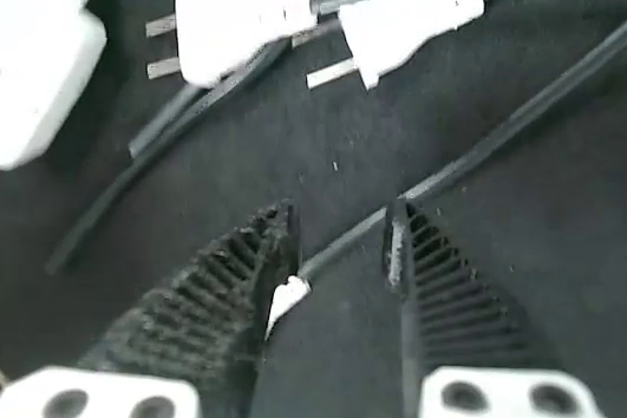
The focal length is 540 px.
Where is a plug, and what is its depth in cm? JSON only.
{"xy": [226, 26], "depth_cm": 14.1}
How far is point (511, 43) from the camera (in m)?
0.151
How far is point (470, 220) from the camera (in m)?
0.167
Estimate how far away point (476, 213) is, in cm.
16.6
